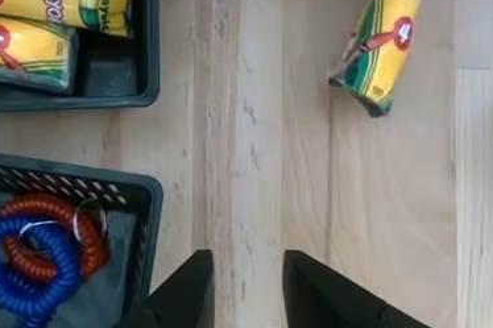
Nudging the orange coil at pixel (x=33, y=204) so it sits further from the image's vertical centre line means moving it which way, right or left? -> Left.
To drag the orange coil away from the yellow crayon pack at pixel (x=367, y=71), should I pull it rightward in the picture? -> No.
Suppose the yellow crayon pack gets flicked horizontally so it crosses the whole picture before leaving. Does it go right or left? -> Left.
